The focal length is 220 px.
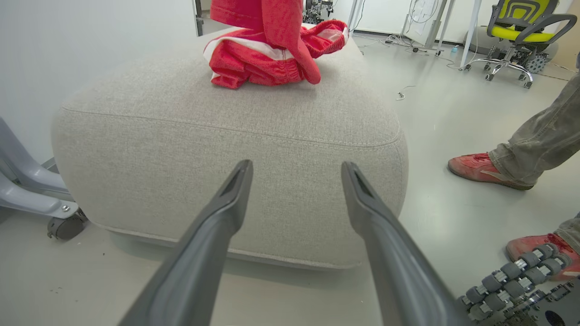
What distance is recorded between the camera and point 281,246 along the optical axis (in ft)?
1.102

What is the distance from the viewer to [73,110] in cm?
29.9

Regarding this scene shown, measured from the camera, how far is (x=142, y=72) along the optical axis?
0.343 metres

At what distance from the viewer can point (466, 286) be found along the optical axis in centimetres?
46.3

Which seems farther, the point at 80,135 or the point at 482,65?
the point at 482,65

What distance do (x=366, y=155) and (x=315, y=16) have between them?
314.1 cm

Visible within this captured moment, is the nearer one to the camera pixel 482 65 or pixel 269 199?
pixel 269 199

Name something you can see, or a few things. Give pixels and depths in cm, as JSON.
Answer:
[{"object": "seat", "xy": [226, 145], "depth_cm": 27.1}, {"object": "grey caster leg", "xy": [59, 226], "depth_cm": 45.0}]

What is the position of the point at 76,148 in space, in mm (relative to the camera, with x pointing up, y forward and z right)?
(11, 300, -305)

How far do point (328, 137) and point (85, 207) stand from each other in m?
0.420

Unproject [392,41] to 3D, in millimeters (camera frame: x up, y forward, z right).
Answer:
(1569, 3008, 1385)

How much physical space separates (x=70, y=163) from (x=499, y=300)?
66.1 centimetres

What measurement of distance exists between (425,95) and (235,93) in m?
1.501

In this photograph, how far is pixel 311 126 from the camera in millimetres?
278

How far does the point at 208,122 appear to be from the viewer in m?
0.278

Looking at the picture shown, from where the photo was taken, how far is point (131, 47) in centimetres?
76.8

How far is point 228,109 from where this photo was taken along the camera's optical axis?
0.287m

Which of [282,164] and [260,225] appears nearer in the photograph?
[282,164]
